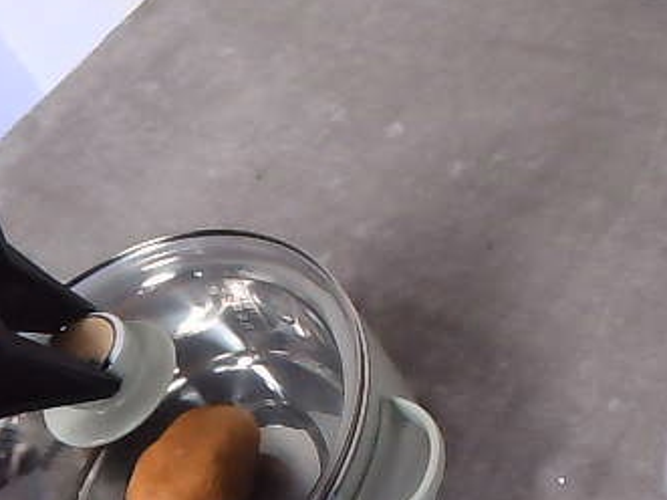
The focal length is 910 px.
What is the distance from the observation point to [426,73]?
787mm

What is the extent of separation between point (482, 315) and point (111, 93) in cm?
51.9

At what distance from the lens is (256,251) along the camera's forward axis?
508mm

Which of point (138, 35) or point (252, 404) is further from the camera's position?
point (138, 35)

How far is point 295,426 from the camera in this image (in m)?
0.555

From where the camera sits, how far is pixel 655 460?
0.489 meters

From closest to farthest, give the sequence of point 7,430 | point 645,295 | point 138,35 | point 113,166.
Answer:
point 7,430 → point 645,295 → point 113,166 → point 138,35

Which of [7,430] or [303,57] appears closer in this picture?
[7,430]

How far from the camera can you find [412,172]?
0.711 meters

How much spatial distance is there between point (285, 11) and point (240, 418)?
54.9cm

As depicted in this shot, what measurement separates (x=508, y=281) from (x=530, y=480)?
0.149m

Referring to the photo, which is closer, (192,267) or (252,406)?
(192,267)

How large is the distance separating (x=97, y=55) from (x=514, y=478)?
2.305 ft

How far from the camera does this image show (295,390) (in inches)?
21.44

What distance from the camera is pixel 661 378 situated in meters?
0.519

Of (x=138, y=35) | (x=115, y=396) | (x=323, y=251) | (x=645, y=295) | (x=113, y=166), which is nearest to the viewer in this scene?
(x=115, y=396)

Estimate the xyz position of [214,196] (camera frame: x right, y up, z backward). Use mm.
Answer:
(-101, 45, -780)

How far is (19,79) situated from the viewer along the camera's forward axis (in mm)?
1634

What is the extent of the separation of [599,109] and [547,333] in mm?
204

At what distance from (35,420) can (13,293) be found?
0.427 feet

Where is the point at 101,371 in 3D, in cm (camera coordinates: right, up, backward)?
(-10.3, -5.5, -40.7)

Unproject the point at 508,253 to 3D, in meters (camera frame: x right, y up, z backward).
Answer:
(0.121, -0.002, -0.623)

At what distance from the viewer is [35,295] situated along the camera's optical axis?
42.1 centimetres
